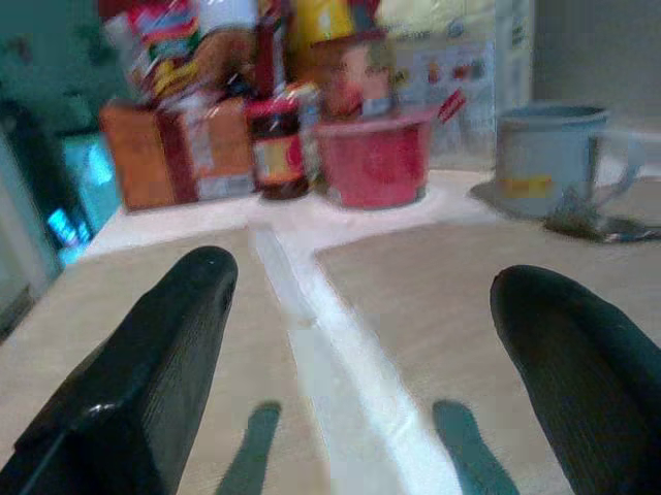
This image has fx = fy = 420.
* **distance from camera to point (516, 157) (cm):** 32.6
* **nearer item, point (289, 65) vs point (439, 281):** point (439, 281)
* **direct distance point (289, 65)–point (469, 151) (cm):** 23.5
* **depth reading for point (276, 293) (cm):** 27.8
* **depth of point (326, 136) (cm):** 39.2
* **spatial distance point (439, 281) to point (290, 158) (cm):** 25.1
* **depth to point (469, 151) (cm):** 48.1
